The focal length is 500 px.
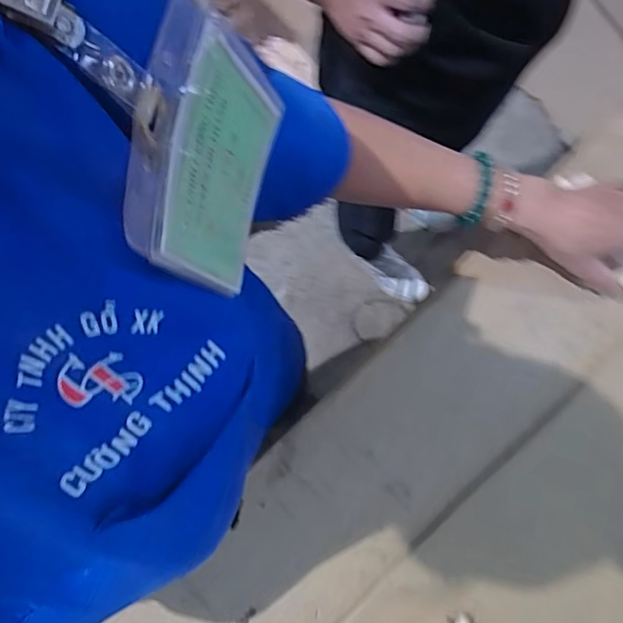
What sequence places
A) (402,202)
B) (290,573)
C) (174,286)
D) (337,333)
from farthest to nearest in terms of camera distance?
(337,333), (290,573), (402,202), (174,286)

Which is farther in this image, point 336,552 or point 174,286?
point 336,552

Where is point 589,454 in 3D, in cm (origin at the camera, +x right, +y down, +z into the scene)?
(26.4, 13.6, 44.7)

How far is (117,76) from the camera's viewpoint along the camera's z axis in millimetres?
162

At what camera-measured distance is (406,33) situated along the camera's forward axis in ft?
1.517

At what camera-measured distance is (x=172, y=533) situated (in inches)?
8.67

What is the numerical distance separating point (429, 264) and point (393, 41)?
870mm

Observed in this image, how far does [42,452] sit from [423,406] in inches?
13.92

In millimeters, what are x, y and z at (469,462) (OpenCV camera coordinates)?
(149, 143, 454)

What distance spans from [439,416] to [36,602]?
1.140 feet

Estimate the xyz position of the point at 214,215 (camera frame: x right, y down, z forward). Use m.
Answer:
(-0.039, -0.039, 0.214)

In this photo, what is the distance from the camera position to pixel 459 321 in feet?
1.571

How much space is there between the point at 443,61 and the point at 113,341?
44.6 centimetres

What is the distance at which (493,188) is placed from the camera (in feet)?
1.280

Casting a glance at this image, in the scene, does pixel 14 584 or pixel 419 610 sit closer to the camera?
pixel 14 584

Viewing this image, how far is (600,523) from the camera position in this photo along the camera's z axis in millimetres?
430

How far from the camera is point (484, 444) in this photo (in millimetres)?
458

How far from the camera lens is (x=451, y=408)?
467mm

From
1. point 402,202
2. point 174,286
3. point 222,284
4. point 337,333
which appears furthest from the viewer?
point 337,333

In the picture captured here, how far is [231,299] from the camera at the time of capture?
23.0 centimetres

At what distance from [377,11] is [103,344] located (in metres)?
0.408

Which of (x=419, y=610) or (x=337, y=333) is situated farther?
(x=337, y=333)

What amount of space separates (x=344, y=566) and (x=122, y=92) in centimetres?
41.9
